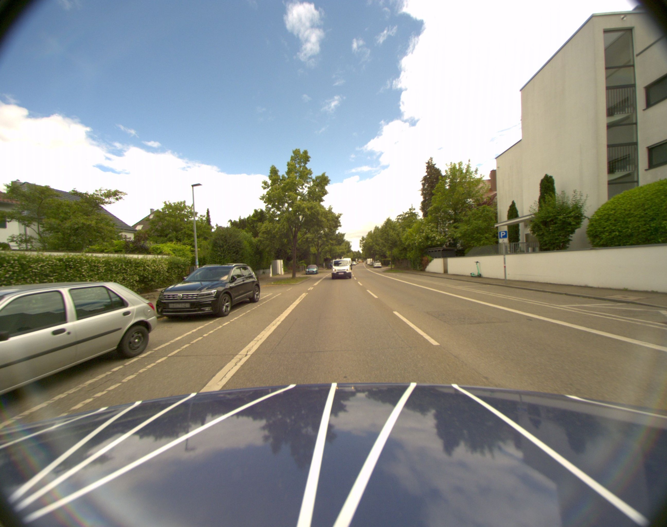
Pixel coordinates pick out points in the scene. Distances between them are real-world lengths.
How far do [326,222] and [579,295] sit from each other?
15.6m

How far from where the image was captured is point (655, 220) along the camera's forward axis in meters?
8.50

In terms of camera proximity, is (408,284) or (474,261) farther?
(474,261)

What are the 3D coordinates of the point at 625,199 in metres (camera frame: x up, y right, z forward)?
(2.73, 11.93, 9.62)

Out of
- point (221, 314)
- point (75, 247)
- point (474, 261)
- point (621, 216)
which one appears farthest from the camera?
point (474, 261)

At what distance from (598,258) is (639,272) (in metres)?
1.41

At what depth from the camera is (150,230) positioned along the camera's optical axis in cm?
3466

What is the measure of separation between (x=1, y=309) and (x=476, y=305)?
1086cm

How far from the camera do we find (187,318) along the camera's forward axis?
6.47 metres

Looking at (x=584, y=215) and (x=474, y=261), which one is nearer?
(x=584, y=215)

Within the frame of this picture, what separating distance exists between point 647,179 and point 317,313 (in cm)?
1682

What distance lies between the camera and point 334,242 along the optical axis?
1572 inches

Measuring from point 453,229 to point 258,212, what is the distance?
26.0 metres

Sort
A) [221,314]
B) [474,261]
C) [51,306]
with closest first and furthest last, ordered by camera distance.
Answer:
[51,306], [221,314], [474,261]

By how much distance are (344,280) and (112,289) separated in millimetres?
16881

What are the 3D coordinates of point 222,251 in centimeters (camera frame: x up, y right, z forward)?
(109, -812, 1700)

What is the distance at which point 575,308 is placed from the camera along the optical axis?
24.7 ft

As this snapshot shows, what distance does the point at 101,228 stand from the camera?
9.43 meters

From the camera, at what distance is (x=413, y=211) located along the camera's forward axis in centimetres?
4311

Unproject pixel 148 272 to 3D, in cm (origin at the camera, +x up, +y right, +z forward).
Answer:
(-25, -780, 982)

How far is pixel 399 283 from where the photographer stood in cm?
1766

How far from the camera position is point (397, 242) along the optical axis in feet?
115

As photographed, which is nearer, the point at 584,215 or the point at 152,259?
the point at 152,259
